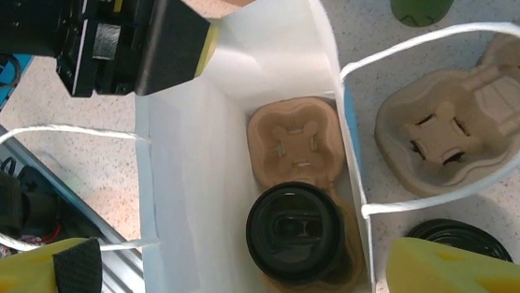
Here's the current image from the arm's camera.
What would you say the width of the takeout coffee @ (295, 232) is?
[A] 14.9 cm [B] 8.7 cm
B
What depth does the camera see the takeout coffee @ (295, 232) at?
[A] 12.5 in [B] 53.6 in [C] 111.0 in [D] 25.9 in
A
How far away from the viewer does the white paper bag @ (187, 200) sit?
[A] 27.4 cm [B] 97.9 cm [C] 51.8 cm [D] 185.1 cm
A
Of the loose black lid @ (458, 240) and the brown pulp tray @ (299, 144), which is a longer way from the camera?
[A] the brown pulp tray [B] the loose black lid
A
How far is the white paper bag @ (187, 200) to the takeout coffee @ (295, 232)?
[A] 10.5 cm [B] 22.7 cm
A
